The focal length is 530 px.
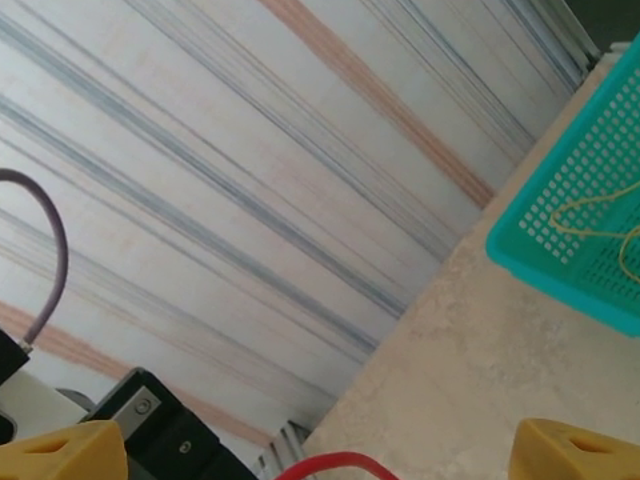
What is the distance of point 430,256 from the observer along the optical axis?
33.07 inches

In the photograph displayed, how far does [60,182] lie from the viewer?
0.629 m

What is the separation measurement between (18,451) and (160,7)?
62.7 centimetres

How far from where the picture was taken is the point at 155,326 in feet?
2.373

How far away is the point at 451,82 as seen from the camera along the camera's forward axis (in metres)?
0.762

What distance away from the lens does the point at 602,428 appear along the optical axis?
0.478 meters

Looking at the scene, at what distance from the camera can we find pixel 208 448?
0.201 m

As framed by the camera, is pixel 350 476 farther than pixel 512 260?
Yes

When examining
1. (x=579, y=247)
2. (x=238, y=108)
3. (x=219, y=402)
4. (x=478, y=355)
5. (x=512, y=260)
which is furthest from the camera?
(x=219, y=402)

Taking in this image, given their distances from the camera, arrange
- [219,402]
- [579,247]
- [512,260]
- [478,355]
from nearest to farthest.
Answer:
[512,260], [579,247], [478,355], [219,402]

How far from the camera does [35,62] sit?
0.583 m

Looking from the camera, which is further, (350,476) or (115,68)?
(350,476)

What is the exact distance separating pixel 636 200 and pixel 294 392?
545mm

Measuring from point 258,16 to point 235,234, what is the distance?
27.9 cm

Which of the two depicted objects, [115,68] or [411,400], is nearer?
[115,68]

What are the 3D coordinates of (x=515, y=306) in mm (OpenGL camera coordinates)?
(234, -79, -629)

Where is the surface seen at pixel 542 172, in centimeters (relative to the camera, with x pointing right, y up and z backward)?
(23.8, 7.2, -56.6)

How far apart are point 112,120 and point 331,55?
0.289 m

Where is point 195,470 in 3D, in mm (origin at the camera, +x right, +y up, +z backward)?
(-48, -88, -197)

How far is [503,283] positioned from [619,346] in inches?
6.81

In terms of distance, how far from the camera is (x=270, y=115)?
2.265 feet

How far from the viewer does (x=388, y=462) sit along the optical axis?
643mm

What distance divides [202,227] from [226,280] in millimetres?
86
